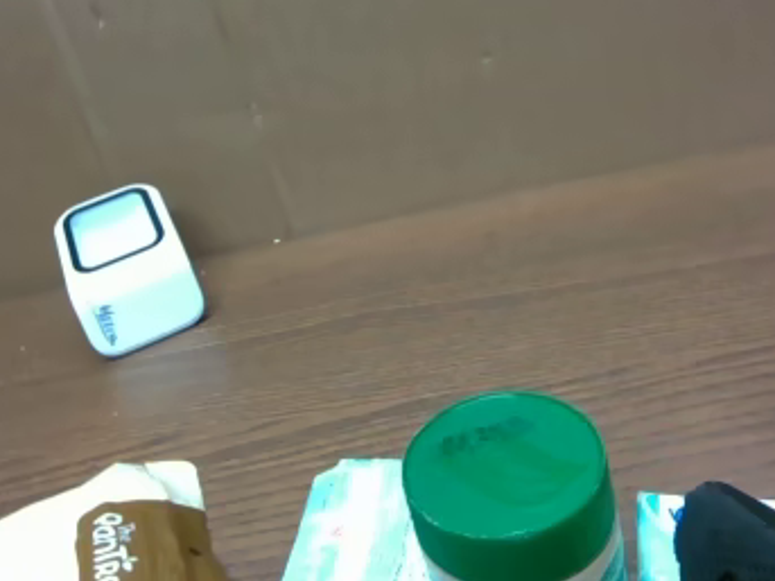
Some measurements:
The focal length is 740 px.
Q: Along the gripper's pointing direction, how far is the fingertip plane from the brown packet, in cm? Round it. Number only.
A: 17
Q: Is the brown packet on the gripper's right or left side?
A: left
